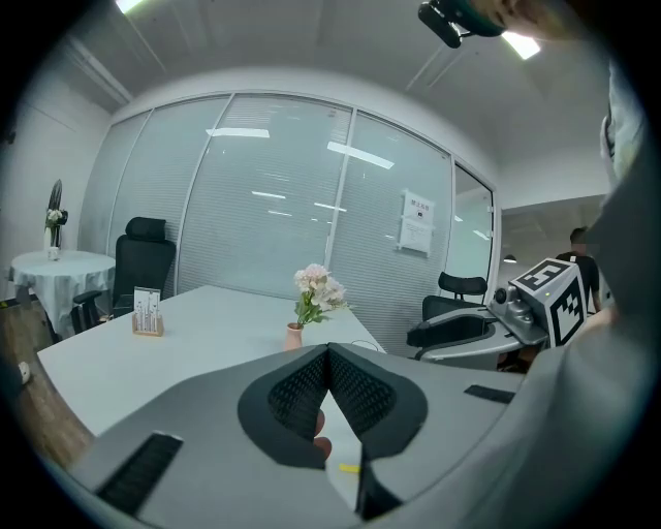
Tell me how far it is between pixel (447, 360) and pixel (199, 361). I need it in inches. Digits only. 20.9
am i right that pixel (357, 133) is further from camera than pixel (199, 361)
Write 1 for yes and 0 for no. 1
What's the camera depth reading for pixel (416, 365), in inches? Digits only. 2.4
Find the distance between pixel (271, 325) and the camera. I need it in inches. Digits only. 24.6
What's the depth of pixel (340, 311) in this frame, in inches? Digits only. 38.1
